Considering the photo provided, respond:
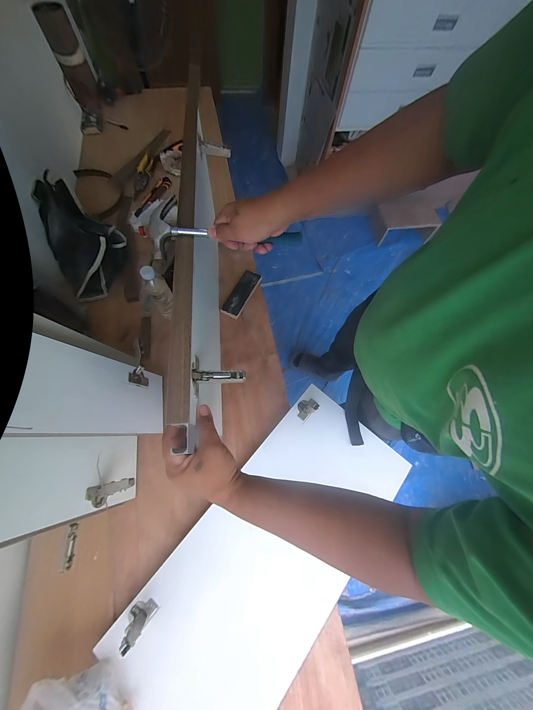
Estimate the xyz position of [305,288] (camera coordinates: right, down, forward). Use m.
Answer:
(0.261, -0.443, 1.566)

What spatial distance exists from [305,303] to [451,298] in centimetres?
136.1

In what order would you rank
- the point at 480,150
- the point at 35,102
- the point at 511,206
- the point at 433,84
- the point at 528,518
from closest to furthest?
the point at 511,206
the point at 528,518
the point at 480,150
the point at 35,102
the point at 433,84

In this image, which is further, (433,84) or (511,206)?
(433,84)

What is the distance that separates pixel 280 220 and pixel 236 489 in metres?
0.378

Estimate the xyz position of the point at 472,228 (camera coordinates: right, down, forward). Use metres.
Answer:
(0.165, -0.102, 0.188)

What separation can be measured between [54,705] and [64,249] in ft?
3.099

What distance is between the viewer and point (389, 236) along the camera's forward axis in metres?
1.623

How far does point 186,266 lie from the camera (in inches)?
14.64

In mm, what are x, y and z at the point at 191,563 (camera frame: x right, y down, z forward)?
(-204, 569, 640)

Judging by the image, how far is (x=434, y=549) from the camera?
0.762 feet

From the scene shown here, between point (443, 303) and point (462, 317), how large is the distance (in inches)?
0.80

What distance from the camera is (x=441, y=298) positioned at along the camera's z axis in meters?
0.210

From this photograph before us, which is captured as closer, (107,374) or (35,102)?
(107,374)

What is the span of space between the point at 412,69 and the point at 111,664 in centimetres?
234.4

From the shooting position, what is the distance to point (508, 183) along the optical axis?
0.166 m

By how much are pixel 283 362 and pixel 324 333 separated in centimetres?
32.9

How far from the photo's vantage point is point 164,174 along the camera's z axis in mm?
970

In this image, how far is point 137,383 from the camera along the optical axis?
0.551 metres

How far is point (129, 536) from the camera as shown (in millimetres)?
507

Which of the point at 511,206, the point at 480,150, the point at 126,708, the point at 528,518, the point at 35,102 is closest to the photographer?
the point at 511,206

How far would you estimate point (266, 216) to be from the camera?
346 millimetres
